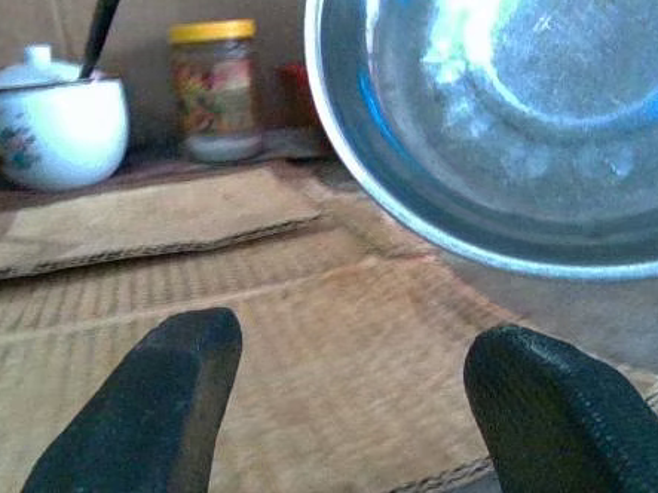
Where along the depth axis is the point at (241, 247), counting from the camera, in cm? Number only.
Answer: 30.0
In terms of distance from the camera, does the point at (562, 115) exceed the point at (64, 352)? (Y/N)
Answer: N.
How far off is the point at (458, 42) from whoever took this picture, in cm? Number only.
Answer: 18.5
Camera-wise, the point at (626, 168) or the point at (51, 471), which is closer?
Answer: point at (51, 471)
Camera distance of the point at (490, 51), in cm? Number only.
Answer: 18.3
